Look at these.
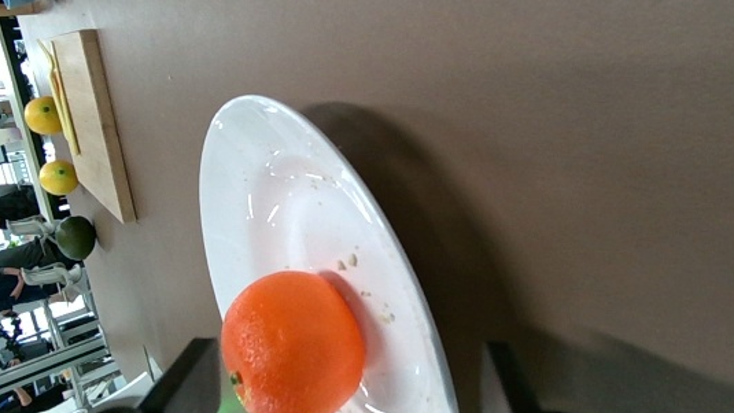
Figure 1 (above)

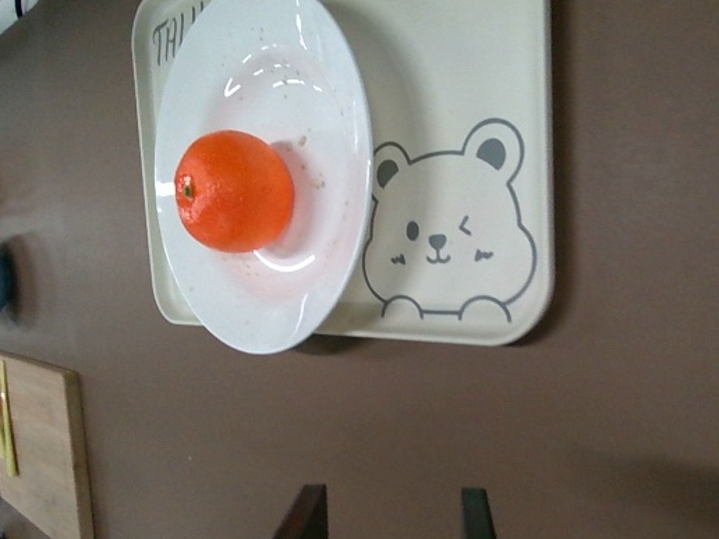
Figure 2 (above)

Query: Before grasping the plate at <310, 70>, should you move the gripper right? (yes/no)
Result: no
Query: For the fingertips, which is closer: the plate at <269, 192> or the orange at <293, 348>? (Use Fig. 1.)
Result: the orange
